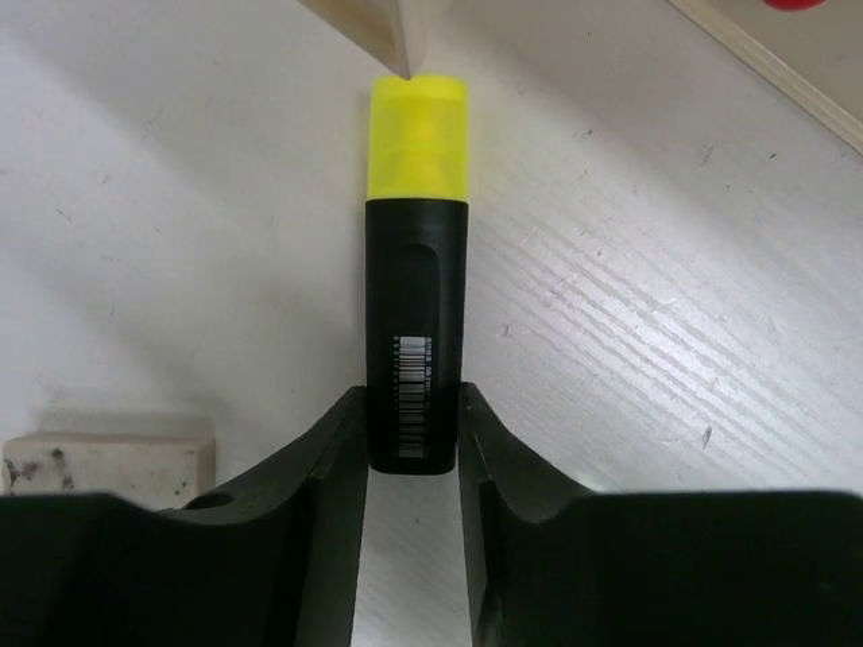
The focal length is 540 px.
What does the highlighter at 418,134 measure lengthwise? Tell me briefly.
Best guess, 102 millimetres.
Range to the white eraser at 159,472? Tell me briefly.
I'd estimate 144 millimetres.
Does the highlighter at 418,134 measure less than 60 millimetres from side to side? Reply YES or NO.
YES
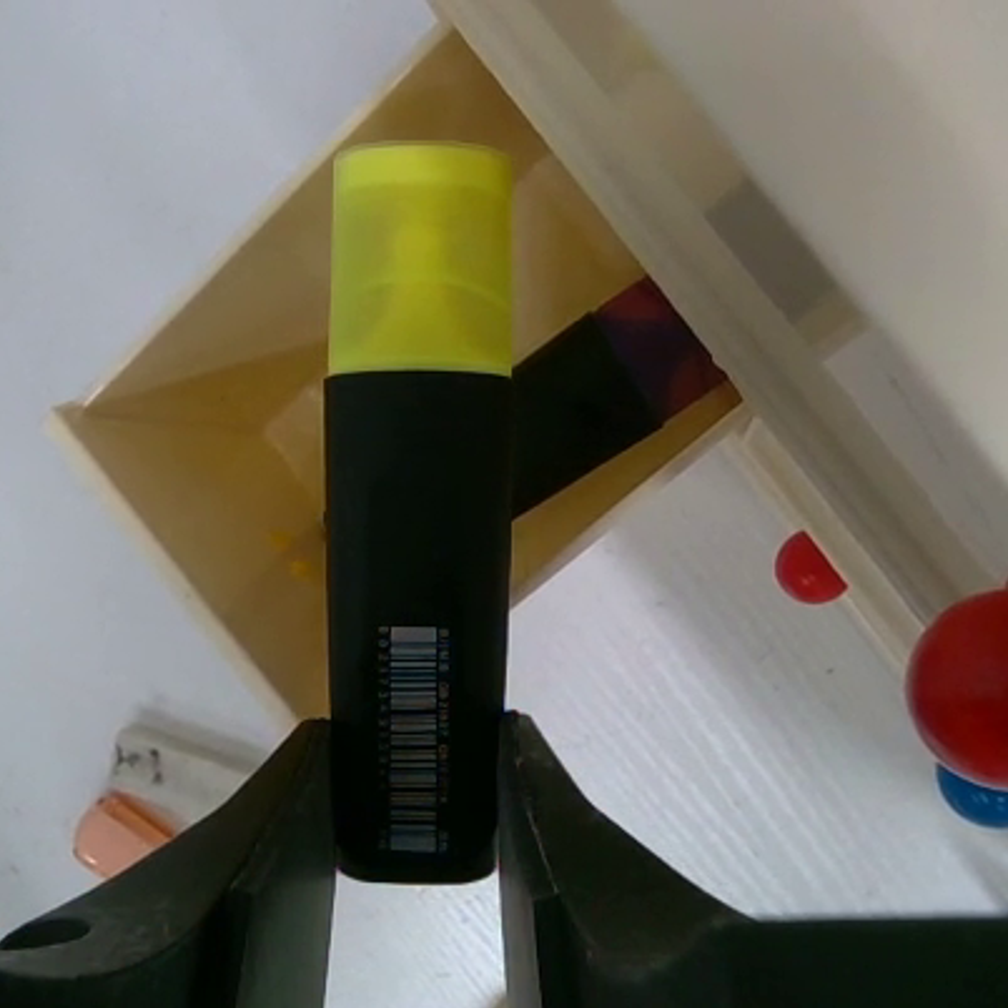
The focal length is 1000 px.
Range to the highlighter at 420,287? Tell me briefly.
I'd estimate 134 millimetres.
